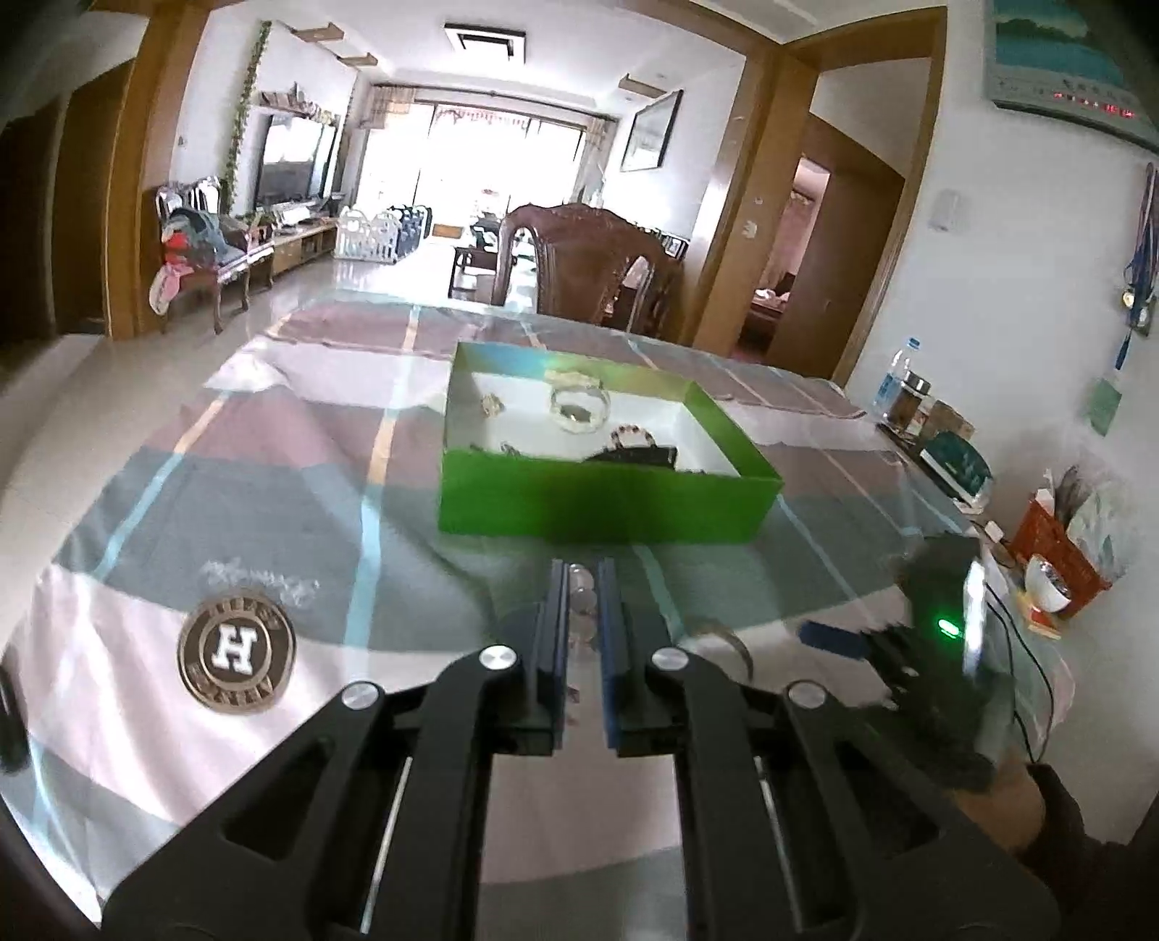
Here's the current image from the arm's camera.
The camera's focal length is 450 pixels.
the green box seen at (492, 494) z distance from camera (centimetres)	29.2
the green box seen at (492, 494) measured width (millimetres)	293
